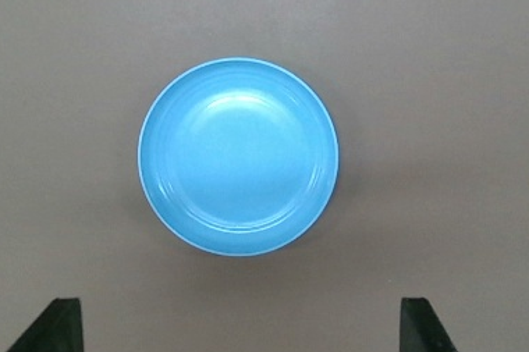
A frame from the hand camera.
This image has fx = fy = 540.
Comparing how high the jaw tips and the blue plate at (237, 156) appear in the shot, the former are lower.
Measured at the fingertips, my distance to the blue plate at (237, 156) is 39 cm.
